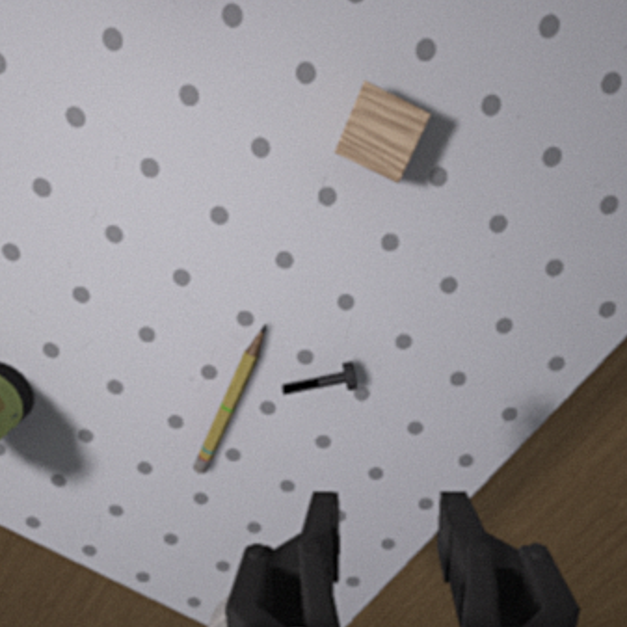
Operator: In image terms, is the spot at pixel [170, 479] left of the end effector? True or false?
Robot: true
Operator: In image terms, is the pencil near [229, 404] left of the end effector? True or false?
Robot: true
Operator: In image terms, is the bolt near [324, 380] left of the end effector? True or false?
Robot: true
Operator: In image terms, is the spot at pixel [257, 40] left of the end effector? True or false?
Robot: true
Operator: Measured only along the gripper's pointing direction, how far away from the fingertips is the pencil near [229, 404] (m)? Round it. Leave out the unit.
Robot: 0.17
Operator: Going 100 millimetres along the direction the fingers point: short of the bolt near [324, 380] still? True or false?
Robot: true
